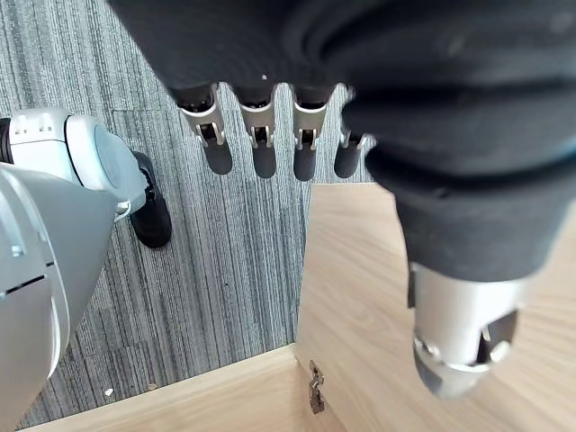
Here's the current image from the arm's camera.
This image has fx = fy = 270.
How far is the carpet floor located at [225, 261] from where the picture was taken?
24.6 in
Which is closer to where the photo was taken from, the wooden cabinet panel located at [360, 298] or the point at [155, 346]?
the wooden cabinet panel located at [360, 298]
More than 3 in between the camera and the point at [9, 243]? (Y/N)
Y
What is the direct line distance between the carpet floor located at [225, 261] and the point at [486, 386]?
19.9 in
